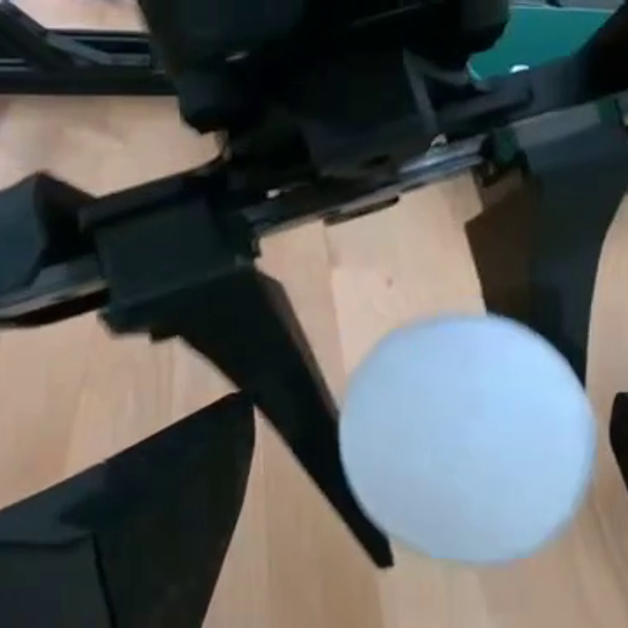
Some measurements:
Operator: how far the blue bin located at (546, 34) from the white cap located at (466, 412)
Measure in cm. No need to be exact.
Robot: 48 centimetres
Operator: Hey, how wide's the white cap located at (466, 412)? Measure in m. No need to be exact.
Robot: 0.04 metres
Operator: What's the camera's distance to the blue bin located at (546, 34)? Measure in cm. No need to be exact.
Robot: 48 centimetres
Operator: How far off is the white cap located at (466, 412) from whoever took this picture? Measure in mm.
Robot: 101 millimetres
